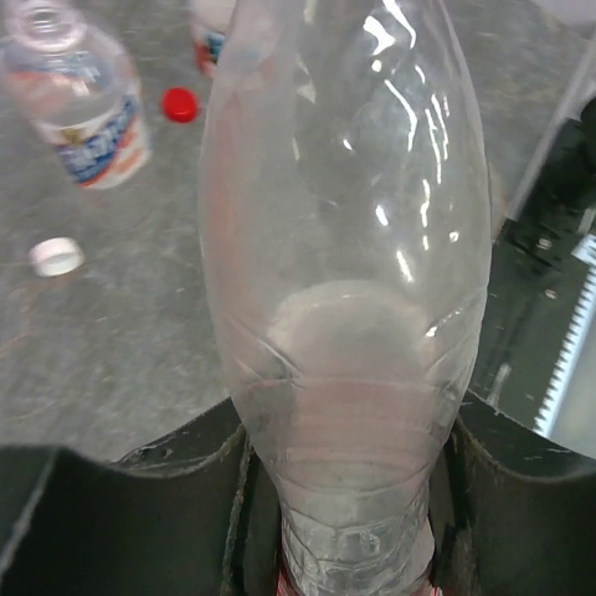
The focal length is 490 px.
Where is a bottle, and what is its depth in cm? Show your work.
Location: (72, 80)
Opposite edges: (29, 118), (122, 47)
Span in pixels = sqrt((122 - 29)^2 + (118 - 47)^2) = 117 px
True span ≈ 6.5 cm
Distance from the camera = focal length * true span / span in pixels = 490 * 6.5 / 117 = 27.2 cm
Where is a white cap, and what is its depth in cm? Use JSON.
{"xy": [55, 257], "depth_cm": 36.4}
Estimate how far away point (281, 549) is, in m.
0.110
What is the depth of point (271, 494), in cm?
9.8
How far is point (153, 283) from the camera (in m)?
0.397
